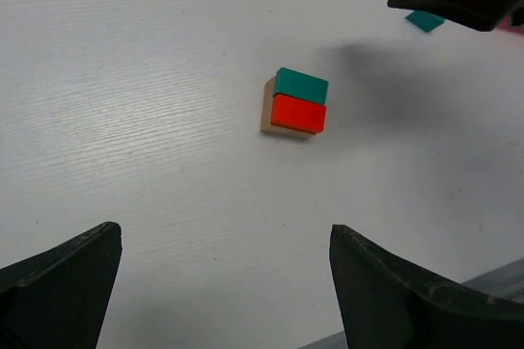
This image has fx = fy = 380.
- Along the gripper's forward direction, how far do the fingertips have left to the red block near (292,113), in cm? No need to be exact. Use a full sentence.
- Moving straight along its axis, the tool tip reaches the level of the red block near (292,113) after 20 centimetres.
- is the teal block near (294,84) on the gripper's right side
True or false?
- true
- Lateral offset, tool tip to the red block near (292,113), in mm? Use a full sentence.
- Seen from the wrist camera, the red block near (292,113) is offset from the fingertips by 56 millimetres right.
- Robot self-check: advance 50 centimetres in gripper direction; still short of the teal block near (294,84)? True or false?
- false
